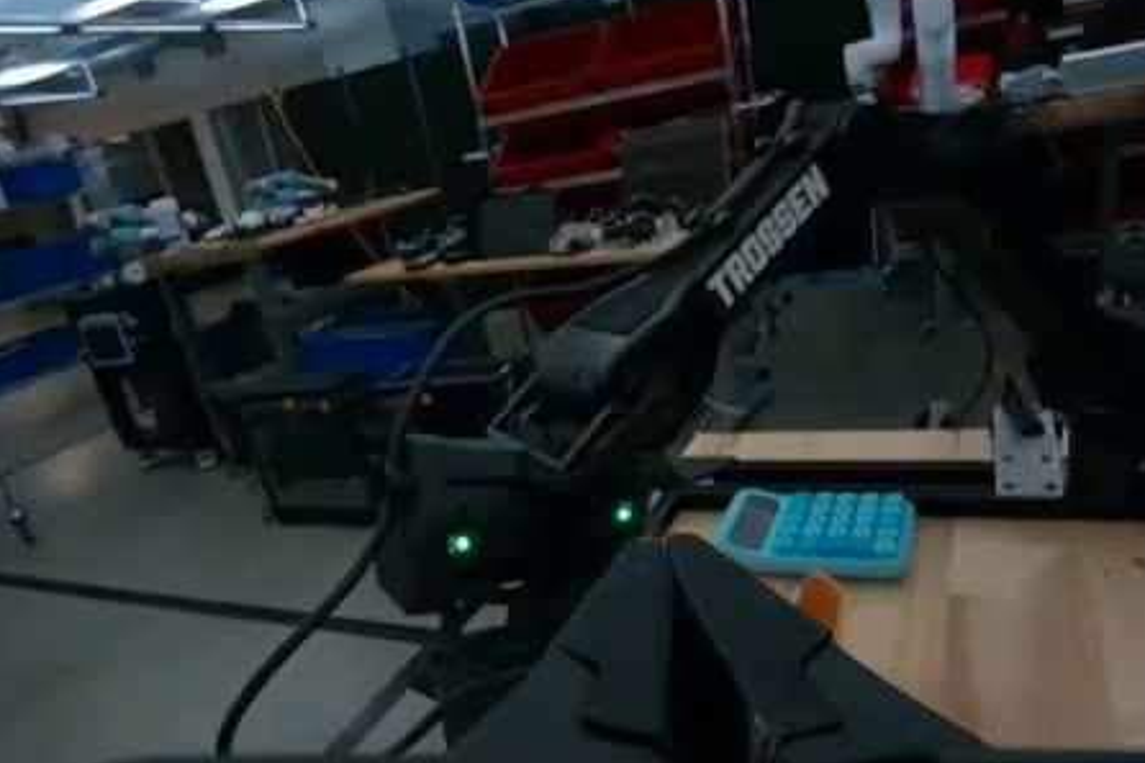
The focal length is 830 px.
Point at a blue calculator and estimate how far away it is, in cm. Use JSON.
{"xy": [812, 530], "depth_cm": 68.3}
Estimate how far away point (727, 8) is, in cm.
328.8
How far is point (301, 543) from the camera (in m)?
2.916
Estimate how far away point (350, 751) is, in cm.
184.8
